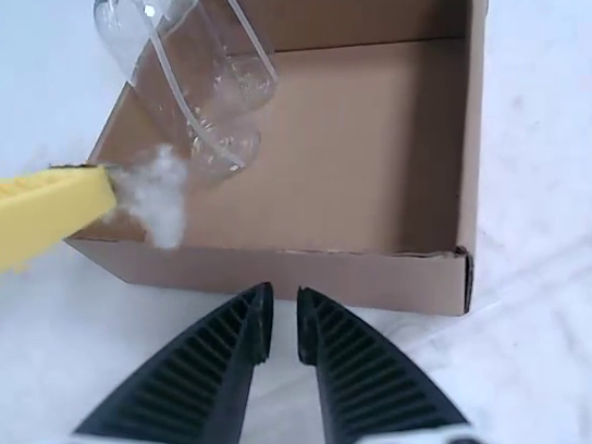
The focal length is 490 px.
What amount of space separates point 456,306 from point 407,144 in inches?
4.13

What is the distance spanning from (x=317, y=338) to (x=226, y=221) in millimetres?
158

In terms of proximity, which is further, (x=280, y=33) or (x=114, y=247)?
(x=280, y=33)

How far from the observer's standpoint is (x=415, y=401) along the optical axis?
0.298 feet

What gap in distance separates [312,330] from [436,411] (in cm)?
4.4

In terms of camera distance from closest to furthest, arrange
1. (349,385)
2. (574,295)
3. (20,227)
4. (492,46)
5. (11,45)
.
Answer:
(349,385) < (20,227) < (574,295) < (492,46) < (11,45)

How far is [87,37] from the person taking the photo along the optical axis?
40.7 centimetres

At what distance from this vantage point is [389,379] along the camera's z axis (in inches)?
3.84

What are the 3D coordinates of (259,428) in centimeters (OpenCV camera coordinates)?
(-1.5, 8.5, 20.1)

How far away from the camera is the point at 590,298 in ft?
0.661

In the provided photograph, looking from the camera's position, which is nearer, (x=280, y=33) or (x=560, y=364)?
(x=560, y=364)

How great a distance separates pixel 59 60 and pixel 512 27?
33.4 centimetres

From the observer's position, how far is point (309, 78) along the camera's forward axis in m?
0.311

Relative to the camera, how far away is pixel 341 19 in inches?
11.70

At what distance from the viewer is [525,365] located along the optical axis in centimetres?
19.1

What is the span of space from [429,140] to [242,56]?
0.414 ft

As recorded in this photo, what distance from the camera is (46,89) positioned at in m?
0.379

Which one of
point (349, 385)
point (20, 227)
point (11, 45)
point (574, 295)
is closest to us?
point (349, 385)

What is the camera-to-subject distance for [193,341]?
11.1 cm

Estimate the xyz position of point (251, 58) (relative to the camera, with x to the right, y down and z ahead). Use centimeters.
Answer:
(-2.7, -10.2, 30.7)

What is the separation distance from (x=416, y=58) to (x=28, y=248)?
0.787 ft

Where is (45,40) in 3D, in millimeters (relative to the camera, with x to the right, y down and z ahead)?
(-211, -152, 419)

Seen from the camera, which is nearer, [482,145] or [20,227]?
[20,227]
